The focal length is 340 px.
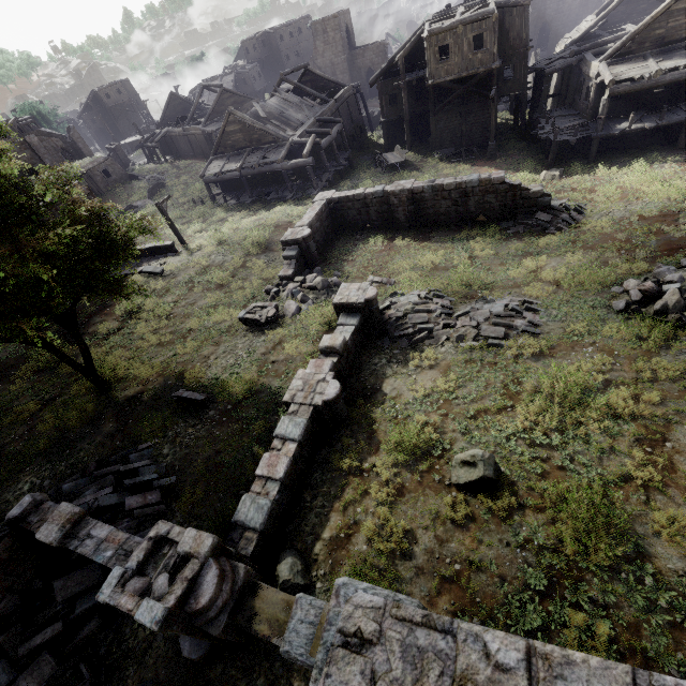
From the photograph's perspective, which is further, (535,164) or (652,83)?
(535,164)

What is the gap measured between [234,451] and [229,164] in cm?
2793

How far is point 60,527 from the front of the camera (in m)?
7.31

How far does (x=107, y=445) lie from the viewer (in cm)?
1184

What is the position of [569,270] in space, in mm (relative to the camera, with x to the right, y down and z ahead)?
(9201, -2937, 13922)

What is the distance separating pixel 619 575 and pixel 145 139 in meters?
61.2

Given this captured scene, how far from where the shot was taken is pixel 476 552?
6.75 metres

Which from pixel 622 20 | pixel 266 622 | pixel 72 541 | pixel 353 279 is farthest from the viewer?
pixel 622 20

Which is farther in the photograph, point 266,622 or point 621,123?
point 621,123

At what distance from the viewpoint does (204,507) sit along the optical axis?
9633 mm

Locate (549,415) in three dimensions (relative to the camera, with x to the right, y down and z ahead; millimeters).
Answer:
(5212, 1828, 8664)

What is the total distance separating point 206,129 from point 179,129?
6.96 m

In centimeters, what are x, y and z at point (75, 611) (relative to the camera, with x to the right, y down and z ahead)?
(-595, 598, 763)

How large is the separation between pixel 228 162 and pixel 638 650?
3576cm

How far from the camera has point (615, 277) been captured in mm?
12797

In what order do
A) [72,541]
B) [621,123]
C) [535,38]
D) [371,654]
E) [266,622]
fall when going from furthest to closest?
[535,38] > [621,123] > [72,541] > [266,622] > [371,654]

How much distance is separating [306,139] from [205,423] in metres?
25.1

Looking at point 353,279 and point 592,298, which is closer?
point 592,298

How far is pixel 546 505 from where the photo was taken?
7012 mm

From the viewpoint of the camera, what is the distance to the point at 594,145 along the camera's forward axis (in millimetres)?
22188

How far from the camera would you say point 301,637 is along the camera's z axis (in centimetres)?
500

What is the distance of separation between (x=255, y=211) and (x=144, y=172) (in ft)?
80.9

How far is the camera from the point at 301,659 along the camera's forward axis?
15.8ft
